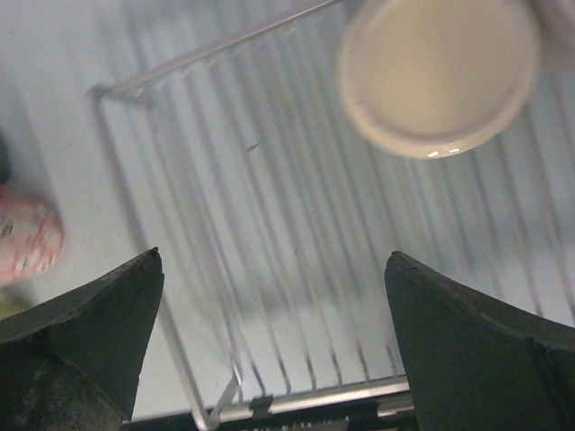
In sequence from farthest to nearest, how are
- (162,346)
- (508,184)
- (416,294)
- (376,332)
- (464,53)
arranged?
1. (162,346)
2. (376,332)
3. (508,184)
4. (464,53)
5. (416,294)

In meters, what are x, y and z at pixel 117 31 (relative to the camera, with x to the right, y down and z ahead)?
(-0.170, -0.183, 0.378)

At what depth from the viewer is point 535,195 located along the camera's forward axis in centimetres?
32.6

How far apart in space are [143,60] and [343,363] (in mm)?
358

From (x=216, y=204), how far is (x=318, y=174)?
10.5cm

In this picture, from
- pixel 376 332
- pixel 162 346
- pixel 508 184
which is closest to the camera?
pixel 508 184

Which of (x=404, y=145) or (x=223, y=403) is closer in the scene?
(x=404, y=145)

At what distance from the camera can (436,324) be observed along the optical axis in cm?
10.3

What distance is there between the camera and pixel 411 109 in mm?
215

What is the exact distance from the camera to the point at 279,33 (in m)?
0.348

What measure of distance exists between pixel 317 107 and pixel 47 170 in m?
0.303

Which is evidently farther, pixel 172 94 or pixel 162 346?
pixel 162 346

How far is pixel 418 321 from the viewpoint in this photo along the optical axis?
0.380 feet

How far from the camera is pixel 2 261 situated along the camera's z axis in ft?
1.138

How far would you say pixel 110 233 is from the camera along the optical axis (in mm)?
413

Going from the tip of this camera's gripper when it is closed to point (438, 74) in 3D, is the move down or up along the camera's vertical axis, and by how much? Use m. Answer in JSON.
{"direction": "up", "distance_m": 0.092}

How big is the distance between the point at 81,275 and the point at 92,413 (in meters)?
0.386

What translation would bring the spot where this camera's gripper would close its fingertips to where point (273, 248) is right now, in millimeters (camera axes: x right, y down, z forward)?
(-8, 15, 229)

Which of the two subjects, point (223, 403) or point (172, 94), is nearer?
point (223, 403)

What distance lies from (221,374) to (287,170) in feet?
0.752

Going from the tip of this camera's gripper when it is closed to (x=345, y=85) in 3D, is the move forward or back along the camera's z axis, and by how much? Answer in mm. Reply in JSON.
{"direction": "forward", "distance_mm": 72}

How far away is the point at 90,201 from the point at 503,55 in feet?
1.290

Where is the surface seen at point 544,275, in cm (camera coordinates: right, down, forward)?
(21.9, 5.1, 33.3)

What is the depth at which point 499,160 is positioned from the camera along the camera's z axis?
32.7cm

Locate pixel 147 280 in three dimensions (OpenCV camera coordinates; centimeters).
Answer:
(-4.7, 2.2, 13.0)

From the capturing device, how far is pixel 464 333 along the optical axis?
88 mm

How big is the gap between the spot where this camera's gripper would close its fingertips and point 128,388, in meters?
0.065
